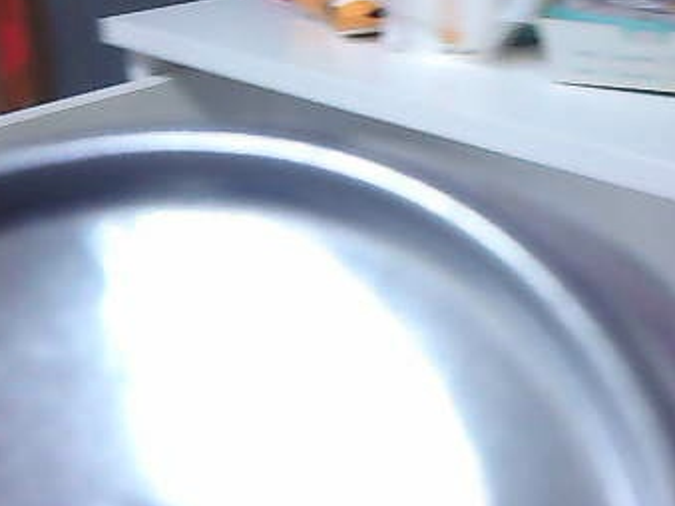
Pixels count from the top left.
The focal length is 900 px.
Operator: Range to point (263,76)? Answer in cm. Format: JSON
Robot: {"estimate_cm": 59}
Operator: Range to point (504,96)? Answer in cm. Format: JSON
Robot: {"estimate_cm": 51}
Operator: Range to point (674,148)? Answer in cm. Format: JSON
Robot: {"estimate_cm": 44}
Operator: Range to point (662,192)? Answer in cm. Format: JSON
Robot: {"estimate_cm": 43}
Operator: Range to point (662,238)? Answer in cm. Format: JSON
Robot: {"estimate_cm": 56}
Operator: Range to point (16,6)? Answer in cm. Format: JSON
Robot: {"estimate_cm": 189}
